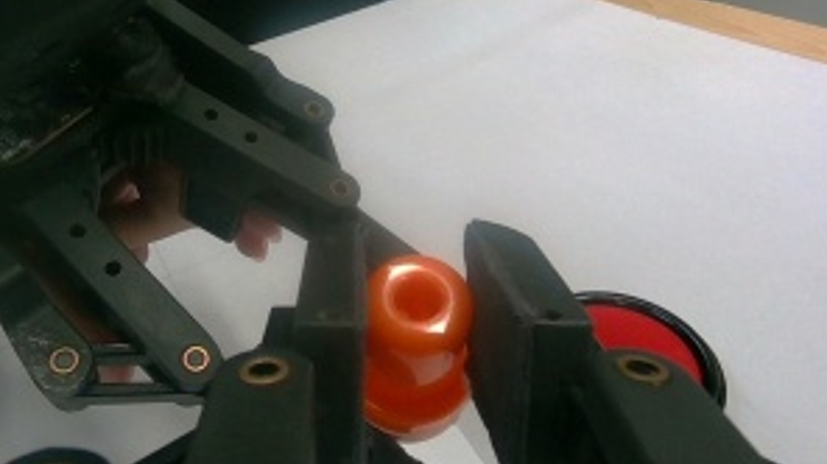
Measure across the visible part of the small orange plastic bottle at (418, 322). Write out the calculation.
Physical size ≈ 2.8 cm
Endpoints: (414, 437), (421, 259)
Size in pixels = sqrt((421 - 414)^2 + (437 - 259)^2) = 178 px
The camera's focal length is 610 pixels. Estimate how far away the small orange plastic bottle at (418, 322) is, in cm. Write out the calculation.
Distance = focal length * physical size / size in pixels = 610 * 2.8 / 178 = 9.6 cm
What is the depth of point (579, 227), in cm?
27.8
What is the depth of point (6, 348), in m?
0.266
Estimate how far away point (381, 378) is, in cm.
9.3
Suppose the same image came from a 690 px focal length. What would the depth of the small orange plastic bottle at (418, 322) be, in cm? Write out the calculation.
Distance = focal length * physical size / size in pixels = 690 * 2.8 / 178 = 10.9 cm
